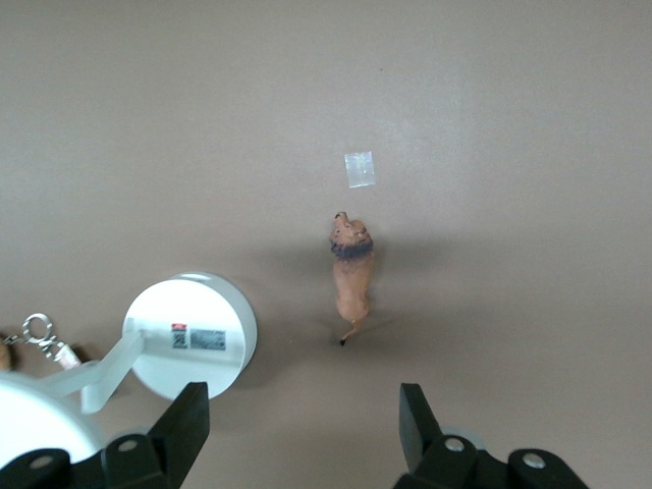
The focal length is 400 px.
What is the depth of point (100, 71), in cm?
36.4
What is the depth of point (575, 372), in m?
0.358
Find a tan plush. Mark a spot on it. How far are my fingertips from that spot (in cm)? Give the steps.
Where the fingertips would meet: at (304, 398), depth: about 16.4 cm
Tan plush: at (351, 243), depth: about 29.0 cm
Forward = object depth - fingertip depth = 29.0 - 16.4 = 12.6 cm
Right of the fingertips: about 2.7 cm
Down from the fingertips: about -6.6 cm
Total distance = sqrt(forward^2 + right^2 + down^2) = sqrt(12.6^2 + 2.7^2 + (-6.6)^2) = 14.5 cm
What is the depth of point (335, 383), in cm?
38.4
